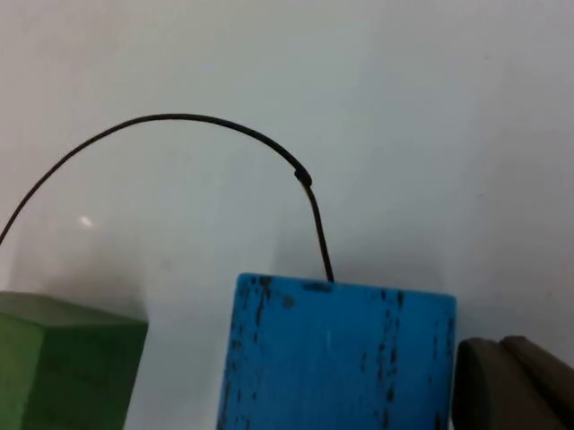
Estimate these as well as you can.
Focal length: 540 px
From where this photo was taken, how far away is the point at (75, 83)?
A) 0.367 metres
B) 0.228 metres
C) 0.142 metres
B) 0.228 metres
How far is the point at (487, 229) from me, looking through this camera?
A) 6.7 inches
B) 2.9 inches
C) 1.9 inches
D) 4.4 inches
A) 6.7 inches
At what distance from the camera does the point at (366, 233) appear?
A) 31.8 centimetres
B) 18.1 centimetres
B) 18.1 centimetres
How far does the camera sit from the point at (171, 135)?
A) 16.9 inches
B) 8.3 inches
B) 8.3 inches
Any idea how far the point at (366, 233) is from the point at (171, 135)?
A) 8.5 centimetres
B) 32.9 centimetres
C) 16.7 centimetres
A) 8.5 centimetres
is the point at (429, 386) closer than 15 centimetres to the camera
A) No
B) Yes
B) Yes
